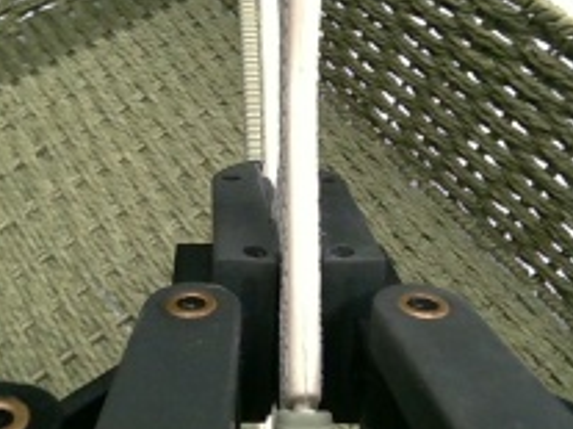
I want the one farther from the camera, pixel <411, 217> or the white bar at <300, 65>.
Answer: pixel <411, 217>
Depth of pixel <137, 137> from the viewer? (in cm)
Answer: 30.4
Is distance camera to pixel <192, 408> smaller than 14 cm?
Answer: yes
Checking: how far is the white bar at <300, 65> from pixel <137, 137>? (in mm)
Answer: 239
